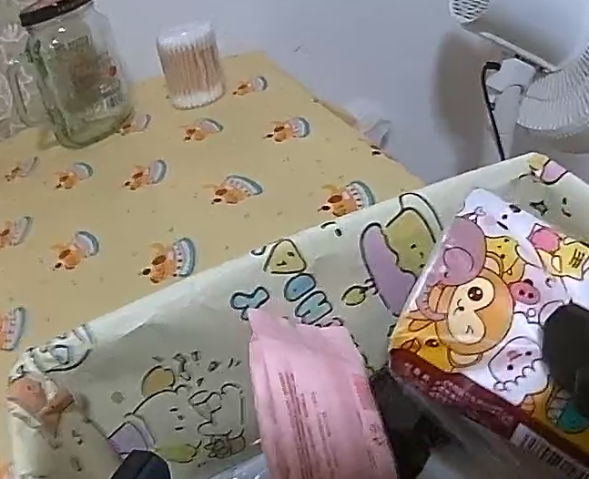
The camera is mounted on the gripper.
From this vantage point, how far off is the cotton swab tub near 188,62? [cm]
50.4
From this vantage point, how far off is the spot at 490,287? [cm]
12.7
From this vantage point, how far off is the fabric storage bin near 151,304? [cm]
15.8
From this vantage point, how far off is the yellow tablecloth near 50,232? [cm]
39.5
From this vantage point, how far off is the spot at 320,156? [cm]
40.9
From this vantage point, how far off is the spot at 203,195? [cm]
39.0
